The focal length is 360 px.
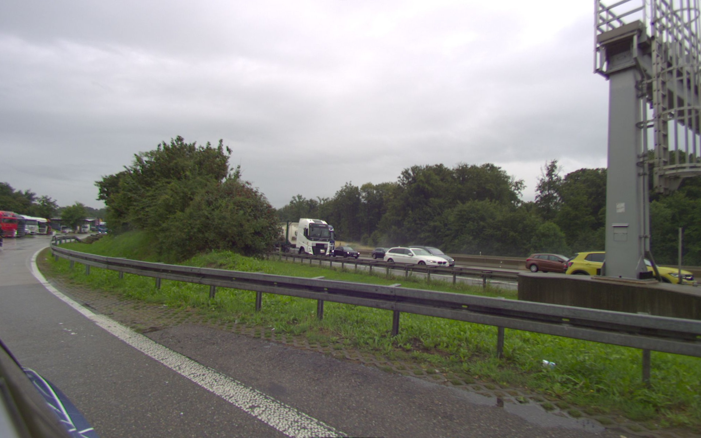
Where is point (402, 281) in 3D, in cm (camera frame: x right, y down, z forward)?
(255, 273, 1605)

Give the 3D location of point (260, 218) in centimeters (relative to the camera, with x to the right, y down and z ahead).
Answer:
(-328, 3, 1411)

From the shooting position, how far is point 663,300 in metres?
6.94

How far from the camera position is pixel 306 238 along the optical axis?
3485 cm

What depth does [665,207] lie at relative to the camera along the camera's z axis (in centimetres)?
6268

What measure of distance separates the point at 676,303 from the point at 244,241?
11.4m

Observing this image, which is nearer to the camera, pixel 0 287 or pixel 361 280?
pixel 0 287

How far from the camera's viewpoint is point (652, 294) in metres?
7.10

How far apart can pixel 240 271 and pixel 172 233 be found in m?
5.88

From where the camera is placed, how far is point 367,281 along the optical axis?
1691 cm

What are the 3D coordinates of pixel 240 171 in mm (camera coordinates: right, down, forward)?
(-5705, -2490, 19896)

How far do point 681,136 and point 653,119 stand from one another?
0.67 meters

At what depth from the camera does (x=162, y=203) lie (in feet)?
46.3

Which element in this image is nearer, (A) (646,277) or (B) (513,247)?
(A) (646,277)

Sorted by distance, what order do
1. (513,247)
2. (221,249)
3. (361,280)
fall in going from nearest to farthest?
(221,249)
(361,280)
(513,247)

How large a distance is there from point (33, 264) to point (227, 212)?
933cm

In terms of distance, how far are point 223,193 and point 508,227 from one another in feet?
243

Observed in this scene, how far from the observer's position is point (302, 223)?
119 ft

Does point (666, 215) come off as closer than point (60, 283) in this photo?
No

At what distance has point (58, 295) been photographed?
798cm

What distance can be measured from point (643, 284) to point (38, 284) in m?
14.3

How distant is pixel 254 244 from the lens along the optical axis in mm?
13187

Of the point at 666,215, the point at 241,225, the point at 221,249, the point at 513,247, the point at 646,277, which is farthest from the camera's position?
the point at 513,247
